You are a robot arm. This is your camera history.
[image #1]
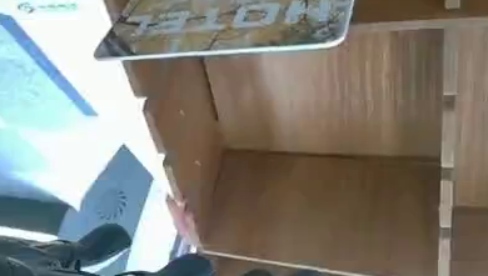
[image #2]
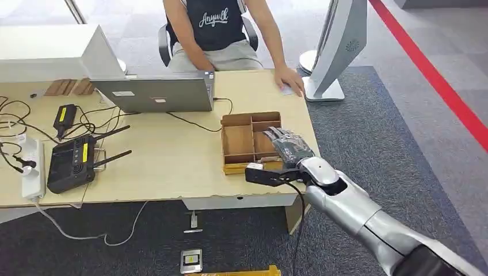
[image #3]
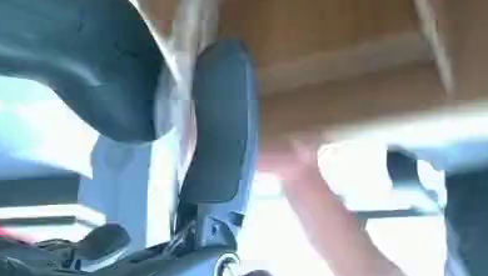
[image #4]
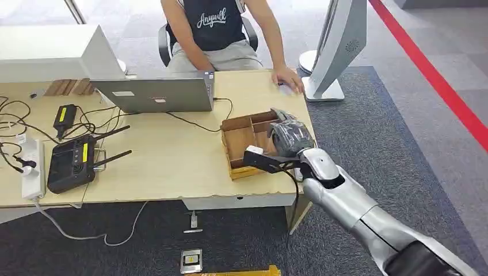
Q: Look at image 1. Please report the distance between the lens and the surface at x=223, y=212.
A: approximately 24.0 centimeters
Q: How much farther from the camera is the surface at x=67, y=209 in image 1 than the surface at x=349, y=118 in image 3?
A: 307.5 centimeters
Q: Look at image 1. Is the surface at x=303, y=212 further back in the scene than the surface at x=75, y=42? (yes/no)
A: no
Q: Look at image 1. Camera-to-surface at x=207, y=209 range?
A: approximately 24.0 centimeters
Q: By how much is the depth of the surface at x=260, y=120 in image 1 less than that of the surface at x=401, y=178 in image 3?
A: 76.5 centimeters
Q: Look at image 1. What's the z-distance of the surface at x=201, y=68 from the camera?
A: approximately 23.4 centimeters
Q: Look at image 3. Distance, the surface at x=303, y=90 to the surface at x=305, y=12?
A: approximately 3.3 centimeters
